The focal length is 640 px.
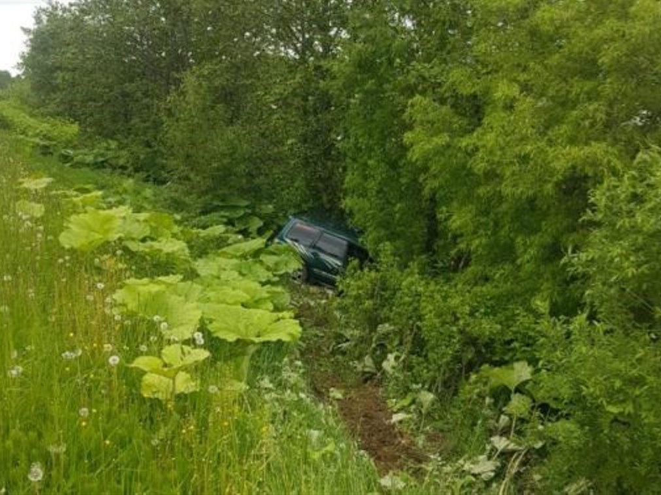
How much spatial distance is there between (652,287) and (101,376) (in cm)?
335

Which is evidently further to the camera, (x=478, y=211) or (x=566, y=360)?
(x=478, y=211)

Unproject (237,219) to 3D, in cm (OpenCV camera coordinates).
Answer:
(-190, -58, 1297)

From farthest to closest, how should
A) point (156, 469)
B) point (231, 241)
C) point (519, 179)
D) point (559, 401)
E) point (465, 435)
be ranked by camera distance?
point (231, 241), point (519, 179), point (465, 435), point (559, 401), point (156, 469)

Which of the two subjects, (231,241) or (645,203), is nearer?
(645,203)

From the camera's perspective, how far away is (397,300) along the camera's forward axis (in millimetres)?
8051

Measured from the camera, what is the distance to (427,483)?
3931mm

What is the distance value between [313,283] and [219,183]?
299 centimetres

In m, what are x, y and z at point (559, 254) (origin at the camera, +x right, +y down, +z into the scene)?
(2.53, 0.08, 7.05)

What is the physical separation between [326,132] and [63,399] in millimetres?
11193

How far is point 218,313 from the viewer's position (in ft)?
15.5

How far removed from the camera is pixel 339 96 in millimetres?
11806

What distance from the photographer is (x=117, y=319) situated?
12.9 feet

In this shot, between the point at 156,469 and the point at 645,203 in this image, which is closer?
the point at 156,469

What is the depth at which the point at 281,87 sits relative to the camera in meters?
13.7

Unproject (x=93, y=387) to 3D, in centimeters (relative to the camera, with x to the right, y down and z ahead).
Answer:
(-119, 70, 319)

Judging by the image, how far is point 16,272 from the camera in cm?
503

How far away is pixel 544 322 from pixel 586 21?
155 inches

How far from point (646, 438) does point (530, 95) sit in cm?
454

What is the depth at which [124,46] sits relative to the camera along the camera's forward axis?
18906 mm

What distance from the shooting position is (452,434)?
5838 millimetres

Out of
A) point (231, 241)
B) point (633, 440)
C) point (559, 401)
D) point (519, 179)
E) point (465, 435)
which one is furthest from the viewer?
point (231, 241)

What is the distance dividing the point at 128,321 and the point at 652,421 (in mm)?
3147
